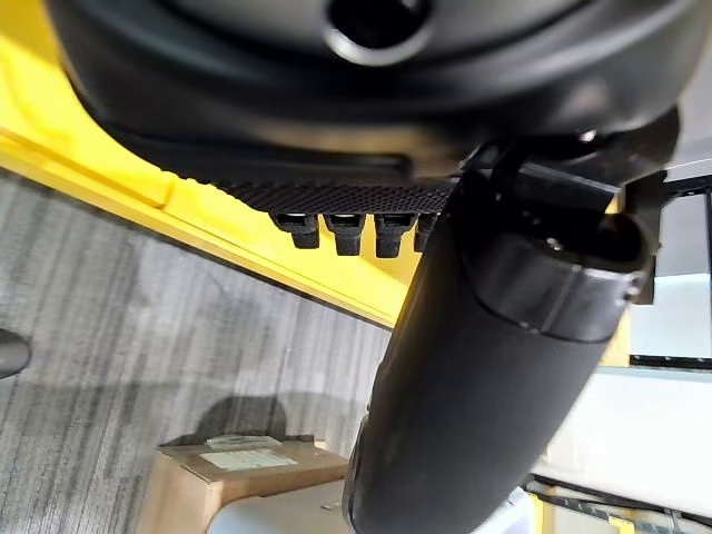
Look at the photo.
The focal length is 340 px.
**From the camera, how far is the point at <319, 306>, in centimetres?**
80 cm.

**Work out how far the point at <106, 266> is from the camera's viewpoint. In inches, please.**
20 in, roughly.

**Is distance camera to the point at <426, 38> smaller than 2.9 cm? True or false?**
false

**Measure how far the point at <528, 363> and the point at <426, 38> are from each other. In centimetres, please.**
Around 5 cm, point to point.

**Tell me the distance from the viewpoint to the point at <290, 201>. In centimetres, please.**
Maybe 9 cm.

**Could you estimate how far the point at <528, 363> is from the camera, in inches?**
Its depth is about 2 in.

